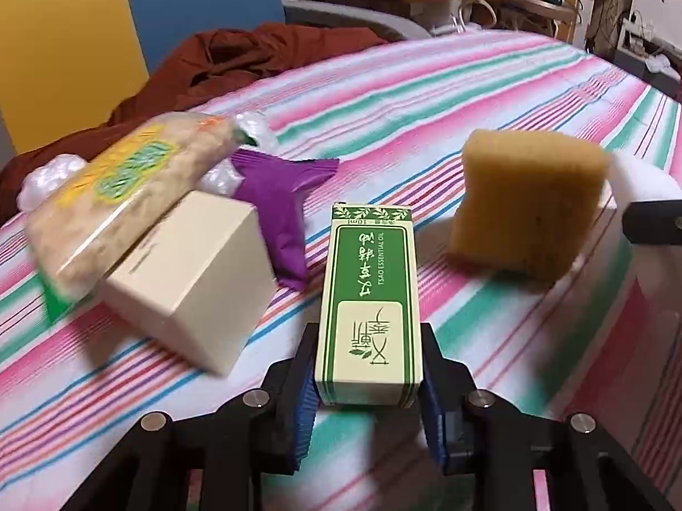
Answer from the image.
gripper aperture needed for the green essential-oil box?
Roughly 3.0 centimeters.
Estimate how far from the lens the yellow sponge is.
Depth: 12.3 centimeters.
